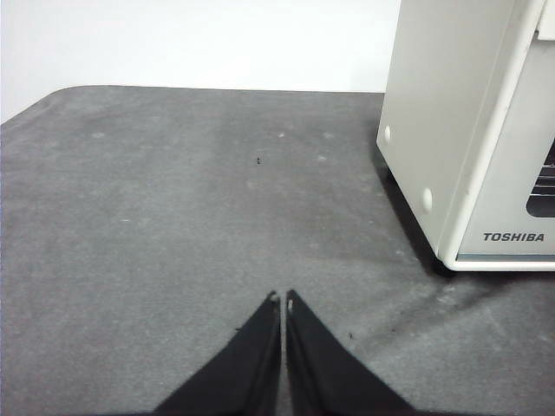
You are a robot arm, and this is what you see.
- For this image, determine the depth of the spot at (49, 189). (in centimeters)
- 39.4 cm
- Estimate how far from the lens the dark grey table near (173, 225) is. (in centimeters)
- 34.9 cm
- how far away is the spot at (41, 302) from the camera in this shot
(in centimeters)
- 27.1 cm
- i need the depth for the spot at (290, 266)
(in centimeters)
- 30.9 cm
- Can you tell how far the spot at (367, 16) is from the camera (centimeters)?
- 63.1 cm
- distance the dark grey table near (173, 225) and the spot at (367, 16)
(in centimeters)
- 48.7 cm
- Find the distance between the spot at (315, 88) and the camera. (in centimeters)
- 69.4 cm
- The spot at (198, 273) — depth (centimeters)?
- 29.9 cm
